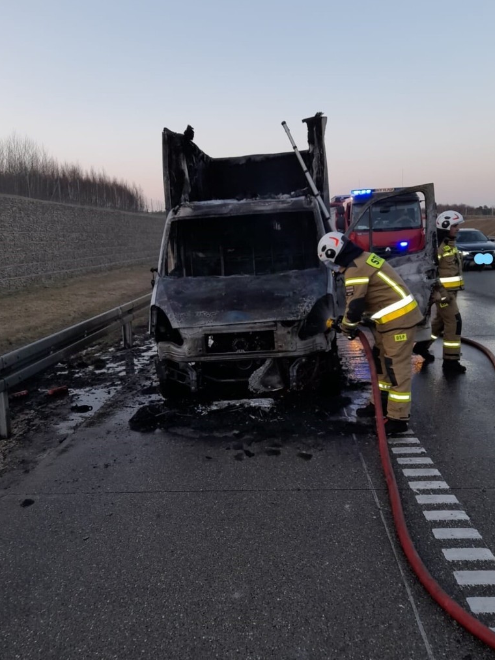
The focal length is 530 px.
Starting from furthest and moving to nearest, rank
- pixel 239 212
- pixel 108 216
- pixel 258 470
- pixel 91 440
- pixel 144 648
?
1. pixel 108 216
2. pixel 239 212
3. pixel 91 440
4. pixel 258 470
5. pixel 144 648

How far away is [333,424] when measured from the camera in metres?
4.99

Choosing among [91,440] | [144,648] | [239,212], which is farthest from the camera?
[239,212]

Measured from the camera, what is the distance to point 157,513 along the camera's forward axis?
135 inches

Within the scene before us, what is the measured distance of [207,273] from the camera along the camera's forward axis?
6709 mm

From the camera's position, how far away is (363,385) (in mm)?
6304

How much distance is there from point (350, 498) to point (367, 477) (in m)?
0.36

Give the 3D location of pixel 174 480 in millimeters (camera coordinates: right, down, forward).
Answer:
(-545, 1122, 3920)

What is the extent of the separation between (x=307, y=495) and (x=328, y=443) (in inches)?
39.4

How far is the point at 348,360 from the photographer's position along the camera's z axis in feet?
25.0

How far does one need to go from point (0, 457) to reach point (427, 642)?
12.0 ft

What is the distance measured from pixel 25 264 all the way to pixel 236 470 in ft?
54.3

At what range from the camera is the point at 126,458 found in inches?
173

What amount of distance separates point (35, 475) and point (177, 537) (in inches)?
62.5

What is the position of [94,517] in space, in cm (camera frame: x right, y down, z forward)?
(-100, 122, 342)

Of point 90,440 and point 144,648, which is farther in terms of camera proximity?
point 90,440

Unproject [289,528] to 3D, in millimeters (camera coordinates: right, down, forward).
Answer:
(254, 1200, 3171)

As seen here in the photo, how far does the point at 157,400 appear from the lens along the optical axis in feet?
19.5

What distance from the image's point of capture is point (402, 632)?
227 centimetres

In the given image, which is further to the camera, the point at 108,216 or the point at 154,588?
the point at 108,216

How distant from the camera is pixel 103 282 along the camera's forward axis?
72.9 feet

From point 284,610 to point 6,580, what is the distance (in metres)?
1.49

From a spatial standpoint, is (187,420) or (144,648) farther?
(187,420)
